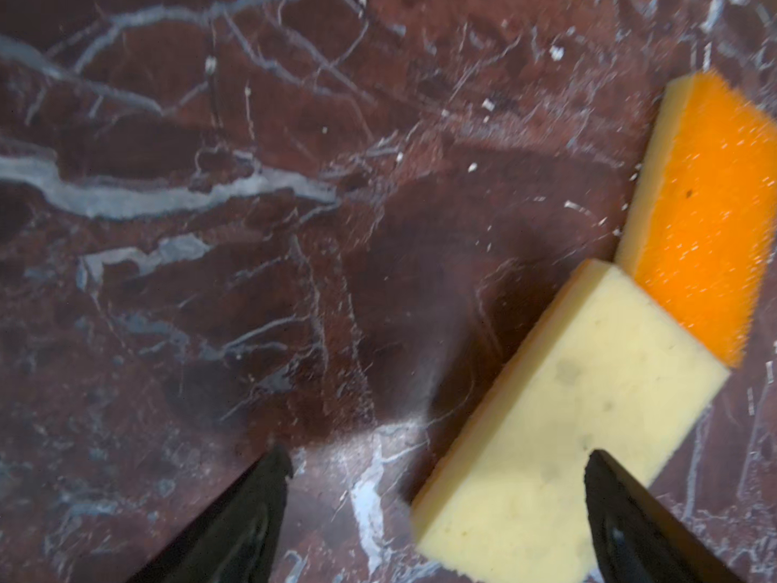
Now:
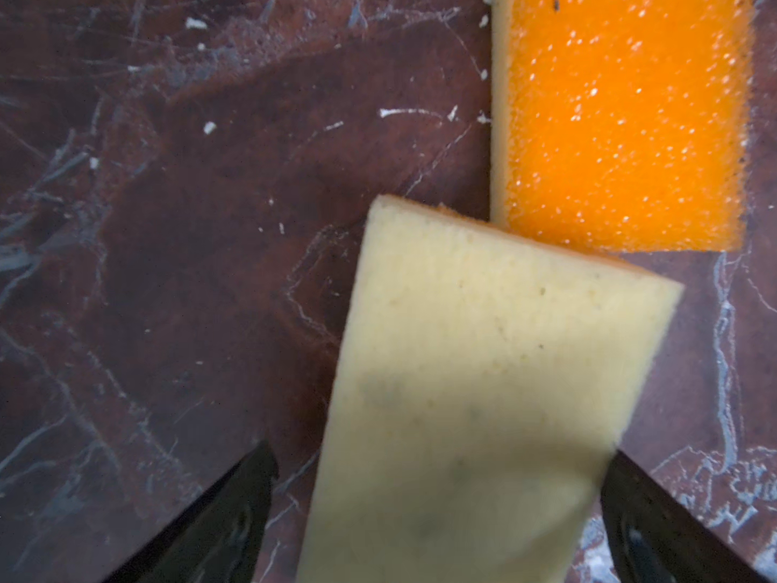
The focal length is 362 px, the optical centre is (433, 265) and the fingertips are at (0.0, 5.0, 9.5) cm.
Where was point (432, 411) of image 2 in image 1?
[588, 396]
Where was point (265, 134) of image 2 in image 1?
[501, 186]
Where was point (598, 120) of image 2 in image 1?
[691, 264]
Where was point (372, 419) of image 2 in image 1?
[555, 388]
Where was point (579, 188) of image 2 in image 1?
[674, 298]
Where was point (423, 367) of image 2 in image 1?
[595, 367]
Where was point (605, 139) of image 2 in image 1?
[692, 276]
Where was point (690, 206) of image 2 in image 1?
[721, 332]
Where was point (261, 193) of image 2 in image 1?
[485, 220]
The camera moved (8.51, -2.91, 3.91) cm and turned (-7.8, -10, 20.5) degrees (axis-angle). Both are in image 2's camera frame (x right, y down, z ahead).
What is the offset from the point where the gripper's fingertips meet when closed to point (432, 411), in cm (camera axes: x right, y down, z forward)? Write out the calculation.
Same point in image 1: (588, 396)
Lens distortion: small
Corrected for the turn = (588, 396) rotated by (7.8, 10, -20.5) degrees = (694, 276)
Disparity in x = 694 - 432 = 262 px
Pixels from centre = 694 - 433 = 261 px
Depth = (focal length · move right - pixels from centre · move ahead) / disparity = (362 · 8.51 - 261 · 3.91) / 262 = (3080.62 - 1020.51) / 262 = 2060.11 / 262 = 7.9 cm
Right of the camera ≈ 0.0 cm
Down from the camera ≈ 3.0 cm
From the fingertips = (right, down, depth) - fingertips = (0.0, 3.0, 7.9) - (0.0, 5.0, 9.5) = (0.0, -2.0, -1.6) cm
Between the fingers? no
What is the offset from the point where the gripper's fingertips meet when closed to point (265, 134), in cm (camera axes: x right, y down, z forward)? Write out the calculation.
Same point in image 1: (501, 186)
Lens distortion: small
Corrected for the turn = (501, 186) rotated by (7.8, 10, -20.5) degrees = (528, 96)
Disparity in x = 528 - 265 = 263 px
Pixels from centre = 528 - 433 = 95 px
Depth = (focal length · move right - pixels from centre · move ahead) / disparity = (362 · 8.51 - 95 · 3.91) / 263 = (3080.62 - 371.45) / 263 = 2709.17 / 263 = 10.3 cm
Right of the camera ≈ -4.8 cm
Down from the camera ≈ -3.5 cm
From the fingertips = (right, down, depth) - fingertips = (-4.8, -3.5, 10.3) - (0.0, 5.0, 9.5) = (-4.8, -8.5, 0.8) cm
Between the fingers? no
